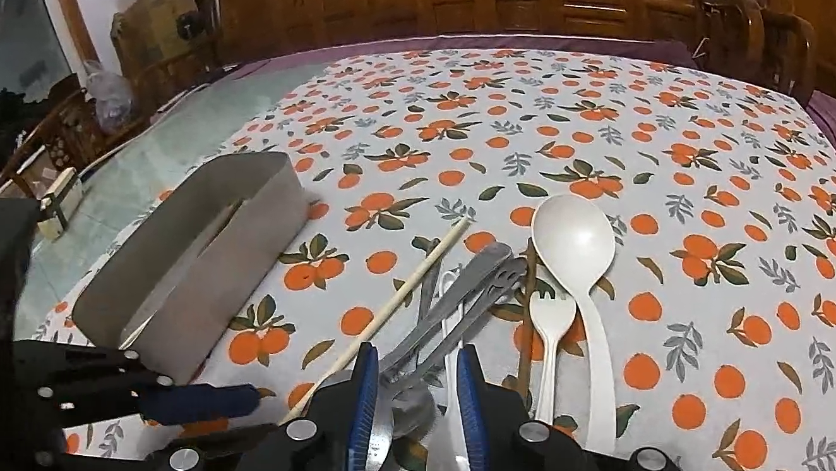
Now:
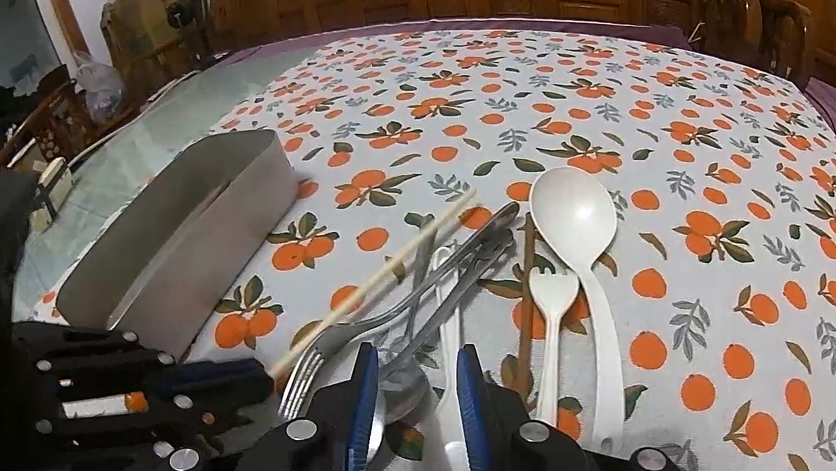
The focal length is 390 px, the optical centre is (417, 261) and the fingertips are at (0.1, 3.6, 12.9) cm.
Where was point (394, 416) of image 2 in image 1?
[400, 432]
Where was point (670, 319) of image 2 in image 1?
[664, 341]
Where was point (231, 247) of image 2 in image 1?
[244, 266]
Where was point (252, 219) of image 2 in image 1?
[264, 239]
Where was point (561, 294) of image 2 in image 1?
[559, 317]
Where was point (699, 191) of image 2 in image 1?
[698, 215]
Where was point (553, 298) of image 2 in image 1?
[551, 322]
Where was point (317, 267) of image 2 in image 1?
[328, 288]
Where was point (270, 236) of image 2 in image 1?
[282, 256]
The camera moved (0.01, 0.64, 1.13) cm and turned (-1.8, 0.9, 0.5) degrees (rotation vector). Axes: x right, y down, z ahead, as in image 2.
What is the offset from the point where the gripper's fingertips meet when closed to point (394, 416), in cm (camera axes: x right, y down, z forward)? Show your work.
Match in image 1: (400, 432)
Lens distortion: small
With the camera's turn undone = (400, 432) rotated by (1.8, -0.9, -0.5) degrees = (396, 418)
Shift in x = 396 − 394 = 2 px, too small to triangulate
Depth ≈ 15.7 cm
Right of the camera ≈ -1.0 cm
Down from the camera ≈ 6.6 cm
Offset = (right, down, depth) − fingertips = (-1.0, 6.6, 15.7) − (0.1, 3.6, 12.9) = (-1.1, 3.0, 2.8) cm
Between the fingers? no
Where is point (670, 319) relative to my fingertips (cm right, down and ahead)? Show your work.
Match in image 1: (664, 341)
Lens distortion: noticeable, but triangulation still works here
With the camera's turn undone = (664, 341) rotated by (1.8, -0.9, -0.5) degrees = (655, 326)
Shift in x = 655 − 670 = -15 px
Pixels from centre = 655 − 417 = 238 px
Depth = (focal length × move right − pixels from centre × move ahead) ÷ shift = (390 × 0.01 − 238 × 1.13) ÷ (-15) = (3.9 − 268.94) ÷ (-15) = -265.04 ÷ (-15) = 17.7 cm
Right of the camera ≈ 13.7 cm
Down from the camera ≈ 3.2 cm
Offset = (right, down, depth) − fingertips = (13.7, 3.2, 17.7) − (0.1, 3.6, 12.9) = (13.6, -0.4, 4.8) cm
Between the fingers? no
